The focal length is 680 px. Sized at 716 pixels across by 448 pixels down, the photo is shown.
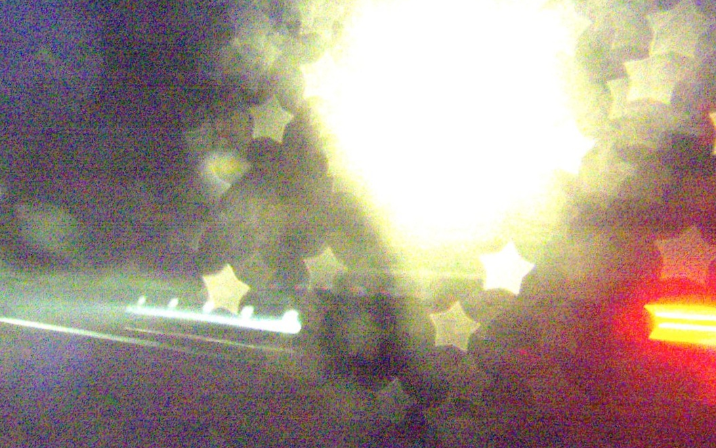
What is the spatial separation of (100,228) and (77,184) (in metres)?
4.74

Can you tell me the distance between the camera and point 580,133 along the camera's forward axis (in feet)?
210

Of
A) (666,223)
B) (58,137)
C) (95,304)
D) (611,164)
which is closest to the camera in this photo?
(666,223)

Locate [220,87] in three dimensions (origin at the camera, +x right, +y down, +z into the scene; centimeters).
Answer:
(-939, -906, 4510)

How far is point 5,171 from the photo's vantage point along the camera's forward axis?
35340 mm

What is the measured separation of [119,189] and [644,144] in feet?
154

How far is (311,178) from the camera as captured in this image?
42.3 metres

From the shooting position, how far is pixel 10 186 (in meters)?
35.7

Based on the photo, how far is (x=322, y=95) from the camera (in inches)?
1763

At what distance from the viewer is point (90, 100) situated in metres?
39.3

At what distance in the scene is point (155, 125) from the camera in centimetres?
4396

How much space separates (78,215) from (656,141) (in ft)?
171

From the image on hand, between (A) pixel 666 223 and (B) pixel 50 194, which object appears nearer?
(A) pixel 666 223

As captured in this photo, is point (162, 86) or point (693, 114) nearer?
point (162, 86)

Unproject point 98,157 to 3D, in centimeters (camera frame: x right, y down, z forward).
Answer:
(-1577, -392, 3943)

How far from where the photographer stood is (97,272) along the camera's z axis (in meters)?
17.4

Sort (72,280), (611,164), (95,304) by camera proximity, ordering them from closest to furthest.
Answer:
(95,304)
(72,280)
(611,164)

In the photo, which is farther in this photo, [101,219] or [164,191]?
[164,191]

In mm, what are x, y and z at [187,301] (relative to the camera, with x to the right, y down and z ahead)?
(-3579, 1577, 13778)

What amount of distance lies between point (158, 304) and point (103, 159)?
2841cm

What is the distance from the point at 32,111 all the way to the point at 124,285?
33.6 meters

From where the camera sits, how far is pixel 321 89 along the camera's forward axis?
4469cm

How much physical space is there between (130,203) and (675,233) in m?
36.5
